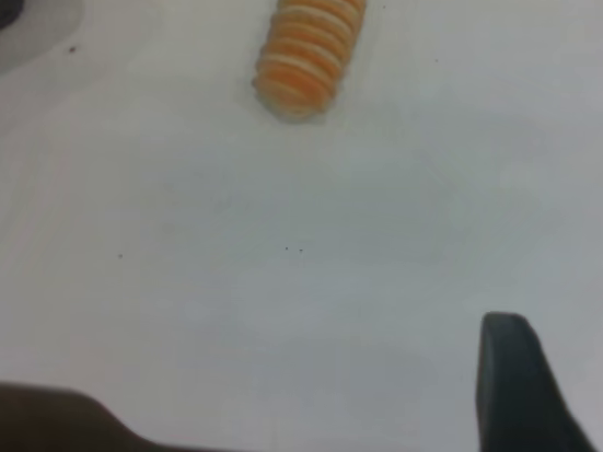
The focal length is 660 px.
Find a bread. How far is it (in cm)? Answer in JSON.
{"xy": [317, 20], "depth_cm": 47.0}
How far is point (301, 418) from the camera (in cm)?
39.4
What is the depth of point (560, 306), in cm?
43.7
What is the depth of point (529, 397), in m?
0.094
